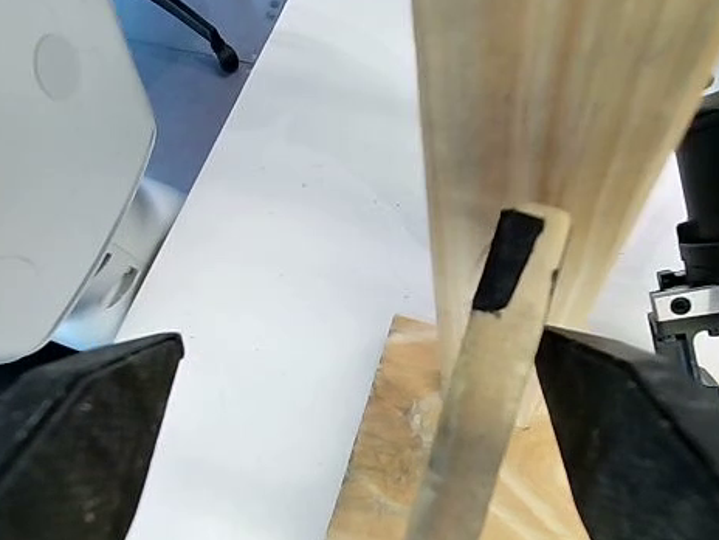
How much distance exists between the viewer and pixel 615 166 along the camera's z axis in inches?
3.17

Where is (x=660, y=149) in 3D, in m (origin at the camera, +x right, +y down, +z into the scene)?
(0.050, -0.020, 0.078)

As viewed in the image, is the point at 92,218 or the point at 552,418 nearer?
the point at 552,418

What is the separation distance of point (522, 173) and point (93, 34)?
0.178m

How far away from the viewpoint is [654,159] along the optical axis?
0.079 m

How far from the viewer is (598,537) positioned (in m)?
0.071

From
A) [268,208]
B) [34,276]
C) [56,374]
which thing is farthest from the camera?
[268,208]

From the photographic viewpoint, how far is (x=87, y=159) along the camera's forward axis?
0.628ft

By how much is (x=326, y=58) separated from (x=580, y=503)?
0.925 feet

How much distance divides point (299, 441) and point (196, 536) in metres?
0.062

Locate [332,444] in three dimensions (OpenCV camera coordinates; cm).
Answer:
(-1.3, 8.2, 21.7)

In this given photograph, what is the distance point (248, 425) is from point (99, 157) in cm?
13.5

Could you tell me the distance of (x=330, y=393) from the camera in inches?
8.87

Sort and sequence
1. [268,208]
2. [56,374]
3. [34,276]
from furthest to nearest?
[268,208]
[34,276]
[56,374]

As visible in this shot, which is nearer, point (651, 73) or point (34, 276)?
point (651, 73)

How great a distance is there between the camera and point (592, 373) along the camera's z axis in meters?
0.073

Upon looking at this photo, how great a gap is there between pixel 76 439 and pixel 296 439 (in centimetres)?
16.7

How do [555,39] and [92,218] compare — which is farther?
[92,218]

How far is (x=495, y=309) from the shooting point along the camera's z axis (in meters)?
0.079

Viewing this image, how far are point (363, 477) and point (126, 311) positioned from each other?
158 mm

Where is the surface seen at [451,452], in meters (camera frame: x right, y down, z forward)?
(0.015, 0.030, 0.077)

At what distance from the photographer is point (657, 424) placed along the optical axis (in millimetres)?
59

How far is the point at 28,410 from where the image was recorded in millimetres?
61
